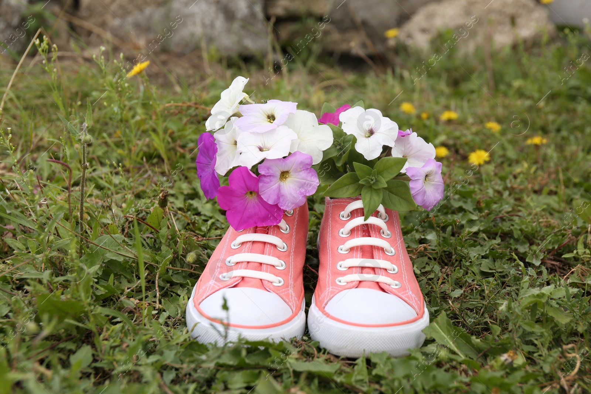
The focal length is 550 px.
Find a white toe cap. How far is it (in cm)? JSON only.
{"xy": [246, 306], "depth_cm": 42.3}
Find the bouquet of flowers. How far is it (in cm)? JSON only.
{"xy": [309, 158], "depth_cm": 46.0}
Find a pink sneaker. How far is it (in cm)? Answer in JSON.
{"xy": [365, 284], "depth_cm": 45.3}
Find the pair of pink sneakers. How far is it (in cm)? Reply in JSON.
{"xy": [341, 295], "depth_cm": 44.5}
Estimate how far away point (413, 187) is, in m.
0.477
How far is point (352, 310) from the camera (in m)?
0.427
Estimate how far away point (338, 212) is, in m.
0.504
